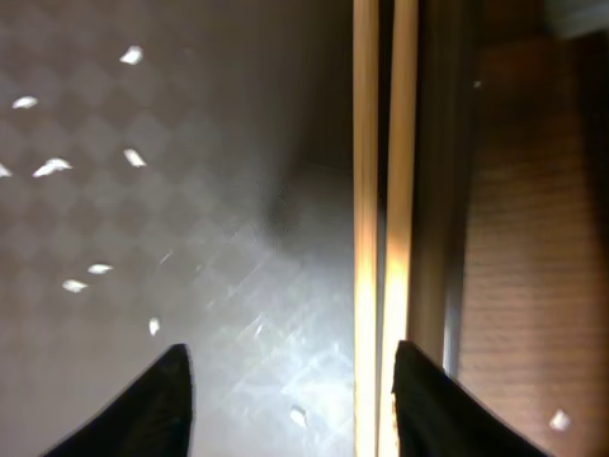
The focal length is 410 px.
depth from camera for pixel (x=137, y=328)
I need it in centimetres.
15.0 centimetres
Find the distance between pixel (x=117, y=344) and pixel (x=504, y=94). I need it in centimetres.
15.5 centimetres
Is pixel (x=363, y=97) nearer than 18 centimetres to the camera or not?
Yep
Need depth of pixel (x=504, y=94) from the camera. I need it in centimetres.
11.9 centimetres
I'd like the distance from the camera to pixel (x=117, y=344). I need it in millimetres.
152 millimetres
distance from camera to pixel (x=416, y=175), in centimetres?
12.6 centimetres
